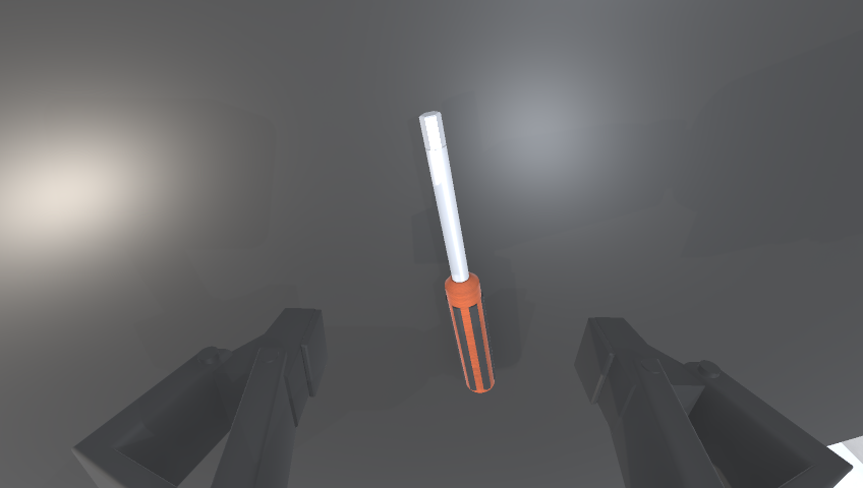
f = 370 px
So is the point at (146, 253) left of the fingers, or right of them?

left

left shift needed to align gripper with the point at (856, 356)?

no

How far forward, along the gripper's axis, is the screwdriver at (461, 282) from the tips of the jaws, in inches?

1.0

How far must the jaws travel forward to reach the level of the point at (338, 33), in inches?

1.2

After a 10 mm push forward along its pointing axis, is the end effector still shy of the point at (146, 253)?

yes

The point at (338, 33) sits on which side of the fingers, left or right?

left

